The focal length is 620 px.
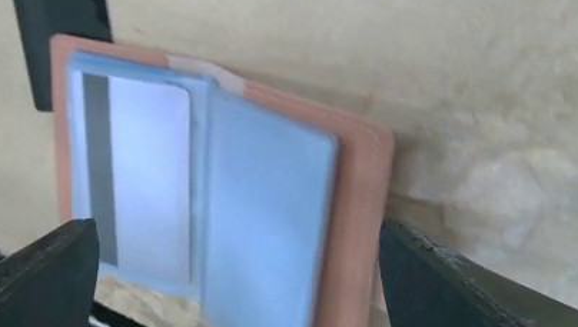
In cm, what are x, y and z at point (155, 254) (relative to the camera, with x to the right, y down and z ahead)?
(-5.5, 3.7, 25.5)

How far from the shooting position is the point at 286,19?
211 mm

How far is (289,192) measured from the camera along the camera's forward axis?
0.191 m

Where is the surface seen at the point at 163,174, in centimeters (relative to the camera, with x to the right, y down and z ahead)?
(-4.9, 0.4, 23.8)

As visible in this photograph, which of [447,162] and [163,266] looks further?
[163,266]

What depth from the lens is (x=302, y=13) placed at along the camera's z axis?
207 millimetres

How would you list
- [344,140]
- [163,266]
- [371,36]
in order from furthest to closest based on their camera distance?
1. [163,266]
2. [371,36]
3. [344,140]

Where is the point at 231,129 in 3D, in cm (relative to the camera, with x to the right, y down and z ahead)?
(-2.0, -1.2, 21.0)

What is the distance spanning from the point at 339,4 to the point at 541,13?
60mm

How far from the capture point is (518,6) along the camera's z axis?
0.589ft

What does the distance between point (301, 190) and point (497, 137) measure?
0.062m

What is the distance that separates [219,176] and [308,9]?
0.065 meters

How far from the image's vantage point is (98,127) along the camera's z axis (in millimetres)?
244

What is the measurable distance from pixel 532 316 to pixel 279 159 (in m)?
0.109

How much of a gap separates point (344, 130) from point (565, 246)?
3.09 inches

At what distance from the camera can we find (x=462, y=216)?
0.207 metres

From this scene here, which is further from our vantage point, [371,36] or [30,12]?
[30,12]

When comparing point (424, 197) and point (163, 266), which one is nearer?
point (424, 197)

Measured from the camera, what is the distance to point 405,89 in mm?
201

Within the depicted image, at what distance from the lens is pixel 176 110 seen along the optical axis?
226mm

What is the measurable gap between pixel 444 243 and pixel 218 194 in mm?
79

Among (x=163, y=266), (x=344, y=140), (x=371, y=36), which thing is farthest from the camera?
(x=163, y=266)

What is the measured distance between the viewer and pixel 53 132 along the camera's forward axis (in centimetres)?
27.7
